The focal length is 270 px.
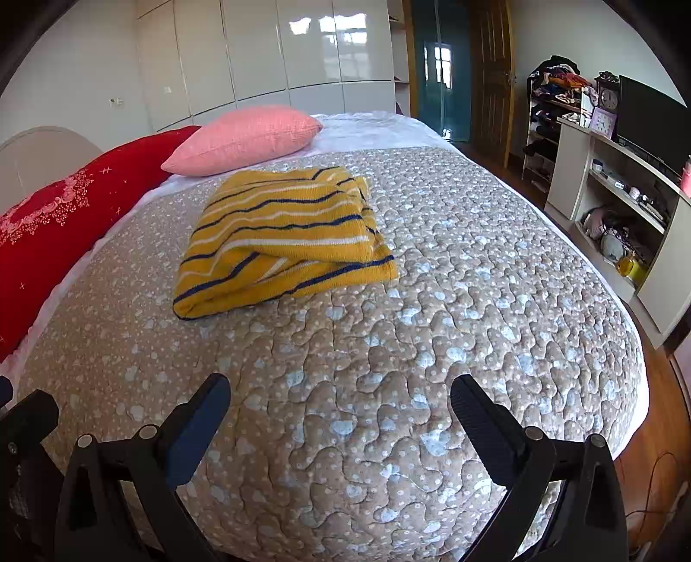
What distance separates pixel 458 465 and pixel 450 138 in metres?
3.561

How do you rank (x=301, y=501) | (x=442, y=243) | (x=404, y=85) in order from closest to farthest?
(x=301, y=501)
(x=442, y=243)
(x=404, y=85)

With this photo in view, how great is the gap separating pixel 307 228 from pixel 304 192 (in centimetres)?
6.0

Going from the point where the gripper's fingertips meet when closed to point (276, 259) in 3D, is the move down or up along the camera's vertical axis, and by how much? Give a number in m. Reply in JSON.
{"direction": "up", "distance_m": 0.069}

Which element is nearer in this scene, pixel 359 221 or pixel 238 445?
pixel 238 445

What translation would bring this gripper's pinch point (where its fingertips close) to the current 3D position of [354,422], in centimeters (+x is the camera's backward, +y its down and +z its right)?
(-3.1, 4.4, 0.7)

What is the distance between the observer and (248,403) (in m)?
0.172

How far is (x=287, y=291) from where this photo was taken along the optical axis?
229 mm

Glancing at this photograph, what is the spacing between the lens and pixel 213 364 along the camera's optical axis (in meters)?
0.194

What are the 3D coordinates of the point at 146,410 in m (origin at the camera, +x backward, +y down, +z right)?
(-0.166, 0.095, -0.165)

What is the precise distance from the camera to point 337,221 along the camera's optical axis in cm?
22.0

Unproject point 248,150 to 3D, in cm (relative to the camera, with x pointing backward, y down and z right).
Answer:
(-57.1, -37.4, -23.5)

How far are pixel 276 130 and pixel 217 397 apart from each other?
0.639m

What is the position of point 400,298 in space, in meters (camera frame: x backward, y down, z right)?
(-0.229, 0.000, 0.052)

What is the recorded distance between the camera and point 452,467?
0.436ft

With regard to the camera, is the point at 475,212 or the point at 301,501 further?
the point at 475,212

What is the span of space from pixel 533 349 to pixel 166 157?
1.163 m

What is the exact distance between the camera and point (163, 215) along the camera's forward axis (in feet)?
1.582

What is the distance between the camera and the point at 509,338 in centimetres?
18.6

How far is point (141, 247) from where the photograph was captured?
0.391 metres

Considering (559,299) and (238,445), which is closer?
(238,445)

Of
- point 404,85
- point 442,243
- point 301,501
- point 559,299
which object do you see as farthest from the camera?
point 404,85

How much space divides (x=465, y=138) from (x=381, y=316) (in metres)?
3.540

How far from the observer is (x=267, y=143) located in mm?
566

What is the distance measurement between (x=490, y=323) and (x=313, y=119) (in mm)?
606

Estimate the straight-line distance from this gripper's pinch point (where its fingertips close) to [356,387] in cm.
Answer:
5.5

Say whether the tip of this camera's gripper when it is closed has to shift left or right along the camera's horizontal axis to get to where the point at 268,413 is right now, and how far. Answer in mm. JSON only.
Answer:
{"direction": "left", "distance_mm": 51}
